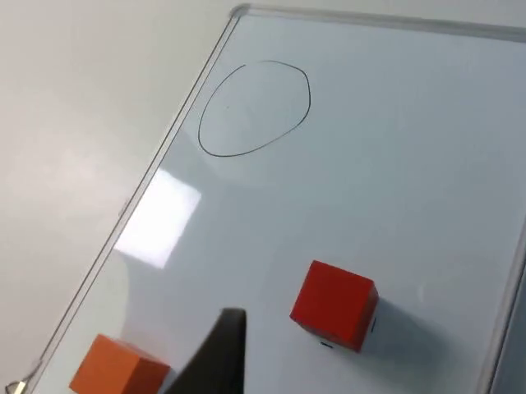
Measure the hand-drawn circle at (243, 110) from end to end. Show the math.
Real size ≈ 13.5 cm
Edges: (198, 133), (307, 79)
Size in the image = √((307 − 198)² + (133 − 79)²) = 122 px
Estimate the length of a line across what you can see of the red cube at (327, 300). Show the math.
Real size ≈ 6.1 cm
Edges: (301, 290), (371, 318)
Size in the image = √((371 − 301)² + (318 − 290)²) = 75 px
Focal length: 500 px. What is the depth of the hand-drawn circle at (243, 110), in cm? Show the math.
Distance from the camera = focal length × real size / size in the image = 500 × 13.5 / 122 = 55.3 cm
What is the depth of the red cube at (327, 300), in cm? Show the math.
Distance from the camera = focal length × real size / size in the image = 500 × 6.1 / 75 = 40.7 cm
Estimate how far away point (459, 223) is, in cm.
42.4
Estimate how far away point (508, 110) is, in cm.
45.8
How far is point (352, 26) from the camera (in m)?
0.56
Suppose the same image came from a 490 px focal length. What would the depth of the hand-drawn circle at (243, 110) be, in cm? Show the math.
Distance from the camera = focal length × real size / size in the image = 490 × 13.5 / 122 = 54.2 cm
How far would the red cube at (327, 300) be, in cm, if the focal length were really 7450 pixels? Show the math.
Distance from the camera = focal length × real size / size in the image = 7450 × 6.1 / 75 = 605.9 cm
